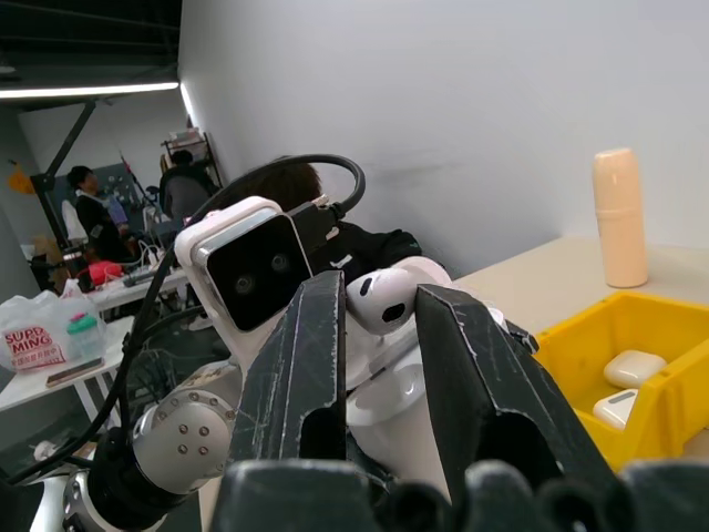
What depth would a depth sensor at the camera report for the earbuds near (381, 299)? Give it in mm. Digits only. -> 96
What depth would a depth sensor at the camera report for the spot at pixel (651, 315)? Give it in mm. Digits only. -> 404
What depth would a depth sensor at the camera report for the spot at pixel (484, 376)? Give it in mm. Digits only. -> 64
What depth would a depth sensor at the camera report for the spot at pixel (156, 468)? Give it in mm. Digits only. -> 250
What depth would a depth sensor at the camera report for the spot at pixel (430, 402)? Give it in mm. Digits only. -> 87
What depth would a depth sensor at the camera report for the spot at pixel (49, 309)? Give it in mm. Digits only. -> 1329
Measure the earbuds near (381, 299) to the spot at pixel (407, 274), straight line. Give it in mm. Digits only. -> 9
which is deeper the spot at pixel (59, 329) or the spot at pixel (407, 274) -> spot at pixel (59, 329)
